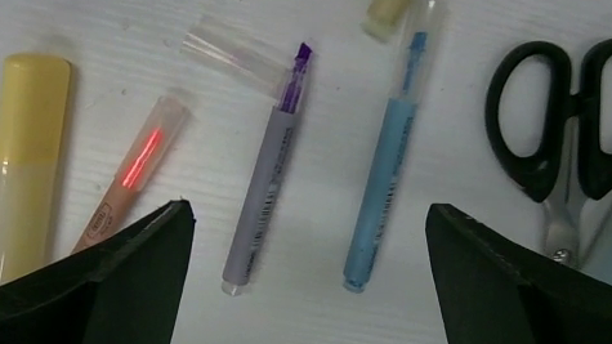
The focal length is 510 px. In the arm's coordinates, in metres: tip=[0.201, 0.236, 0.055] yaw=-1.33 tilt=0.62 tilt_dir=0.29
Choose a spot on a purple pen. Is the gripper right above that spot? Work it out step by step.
Purple pen: pixel (267, 177)
Going straight down, the gripper lands at: (315, 163)
Error right in the picture ≈ -0.019 m
Error up in the picture ≈ -0.005 m
Picture right, in the arm's axes = (cos(yaw), sin(yaw)) = (cos(-1.33), sin(-1.33)) = (0.238, -0.971)
Picture up, in the arm's axes = (-sin(yaw), cos(yaw)) = (0.971, 0.238)
Move = error right × picture right + error up × picture up = -0.019 × (0.238, -0.971) + (-0.005) × (0.971, 0.238) = (-0.009, 0.017) m
Goal = tip + move = (0.201, 0.236) + (-0.009, 0.017) = (0.192, 0.253) m
Length of the move = √((-0.009)² + 0.017²) = 0.019 m
Lined up (within 0.02 m)? 0.019 < 0.02, so yes
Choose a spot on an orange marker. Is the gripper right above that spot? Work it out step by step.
Orange marker: pixel (166, 119)
Going straight down, the gripper lands at: (315, 163)
Error right in the picture ≈ -0.057 m
Error up in the picture ≈ 0.018 m
Picture right, in the arm's axes = (cos(yaw), sin(yaw)) = (cos(-1.33), sin(-1.33)) = (0.238, -0.971)
Picture up, in the arm's axes = (-sin(yaw), cos(yaw)) = (0.971, 0.238)
Move = error right × picture right + error up × picture up = -0.057 × (0.238, -0.971) + 0.018 × (0.971, 0.238) = (0.004, 0.060) m
Goal = tip + move = (0.201, 0.236) + (0.004, 0.060) = (0.205, 0.296) m
Length of the move = √(0.004² + 0.060²) = 0.060 m
Lined up (within 0.02 m)? 0.060 ≥ 0.02, so no
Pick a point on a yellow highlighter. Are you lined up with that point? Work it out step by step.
Yellow highlighter: pixel (35, 80)
Going straight down, the gripper lands at: (315, 163)
Error right in the picture ≈ -0.100 m
Error up in the picture ≈ 0.036 m
Picture right, in the arm's axes = (cos(yaw), sin(yaw)) = (cos(-1.33), sin(-1.33)) = (0.238, -0.971)
Picture up, in the arm's axes = (-sin(yaw), cos(yaw)) = (0.971, 0.238)
Move = error right × picture right + error up × picture up = -0.100 × (0.238, -0.971) + 0.036 × (0.971, 0.238) = (0.011, 0.106) m
Goal = tip + move = (0.201, 0.236) + (0.011, 0.106) = (0.212, 0.342) m
Length of the move = √(0.011² + 0.106²) = 0.107 m
Lined up (within 0.02 m)? 0.107 ≥ 0.02, so no
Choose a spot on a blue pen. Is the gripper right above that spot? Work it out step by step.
Blue pen: pixel (424, 19)
Going straight down, the gripper lands at: (315, 163)
Error right in the picture ≈ 0.041 m
Error up in the picture ≈ 0.055 m
Picture right, in the arm's axes = (cos(yaw), sin(yaw)) = (cos(-1.33), sin(-1.33)) = (0.238, -0.971)
Picture up, in the arm's axes = (-sin(yaw), cos(yaw)) = (0.971, 0.238)
Move = error right × picture right + error up × picture up = 0.041 × (0.238, -0.971) + 0.055 × (0.971, 0.238) = (0.063, -0.027) m
Goal = tip + move = (0.201, 0.236) + (0.063, -0.027) = (0.264, 0.209) m
Length of the move = √(0.063² + (-0.027)²) = 0.069 m
Lined up (within 0.02 m)? 0.069 ≥ 0.02, so no
